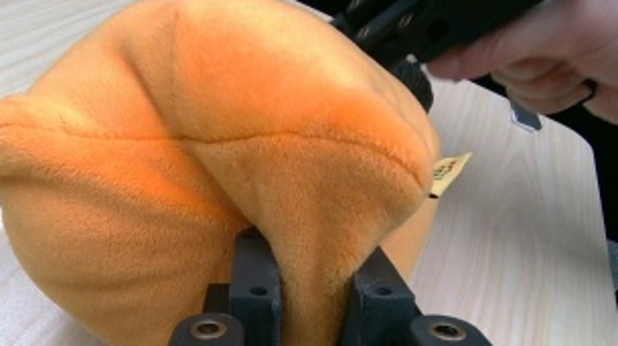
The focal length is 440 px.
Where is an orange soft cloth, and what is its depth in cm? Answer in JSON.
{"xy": [213, 122], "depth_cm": 9.6}
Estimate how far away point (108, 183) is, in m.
0.089
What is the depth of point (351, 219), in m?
0.086
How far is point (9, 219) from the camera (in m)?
0.094
